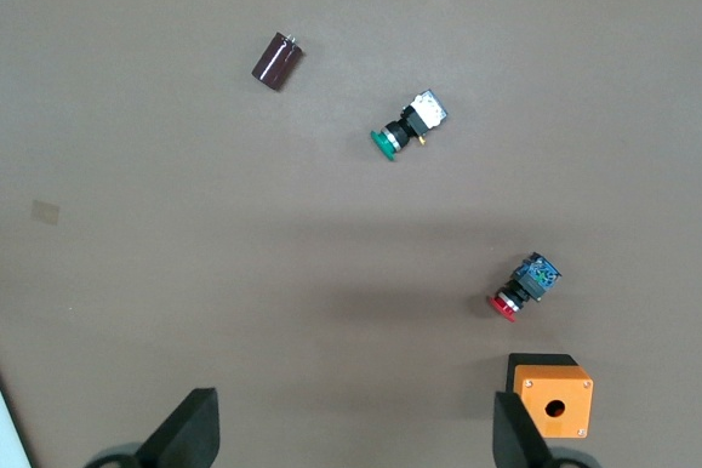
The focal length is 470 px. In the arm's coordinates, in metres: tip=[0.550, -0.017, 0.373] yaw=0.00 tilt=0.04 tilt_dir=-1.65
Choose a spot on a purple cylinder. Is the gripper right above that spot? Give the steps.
Purple cylinder: at (281, 56)
Where the gripper would land: (379, 231)
Offset right in the image ≈ -0.095 m
Offset up in the image ≈ 0.187 m
Image right, in the arm's axes = (cos(yaw), sin(yaw)) = (cos(0.00), sin(0.00)) = (1.000, 0.000)
Image up, in the arm's axes = (-sin(yaw), cos(yaw)) = (0.000, 1.000)
Move = offset right × image right + offset up × image up = -0.095 × (1.000, 0.000) + 0.187 × (0.000, 1.000) = (-0.095, 0.187) m
New position = tip + move = (0.550, -0.017) + (-0.095, 0.187) = (0.455, 0.170) m
Length of the move = √((-0.095)² + 0.187²) = 0.210 m
Lined up (within 0.02 m)? 0.210 ≥ 0.02, so no
